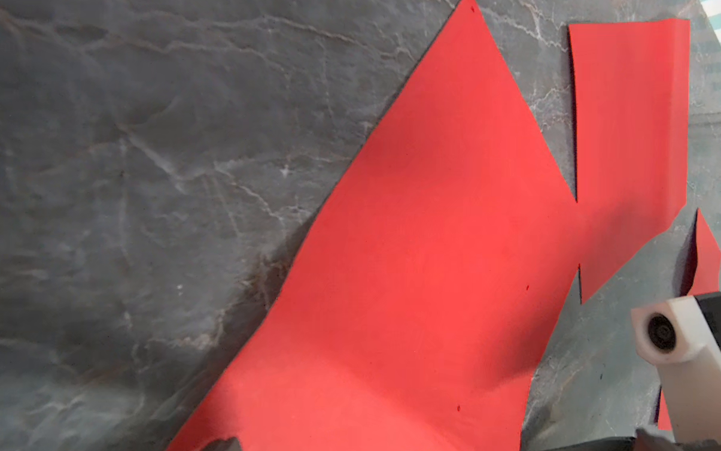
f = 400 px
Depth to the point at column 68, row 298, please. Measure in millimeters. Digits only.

94

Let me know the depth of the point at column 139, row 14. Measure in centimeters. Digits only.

9.7

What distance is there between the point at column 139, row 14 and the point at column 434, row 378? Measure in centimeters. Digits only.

13.6

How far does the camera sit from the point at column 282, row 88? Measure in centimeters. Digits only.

11.4

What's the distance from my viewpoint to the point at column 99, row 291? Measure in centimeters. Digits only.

9.6

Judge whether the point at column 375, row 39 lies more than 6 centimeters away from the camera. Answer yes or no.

yes

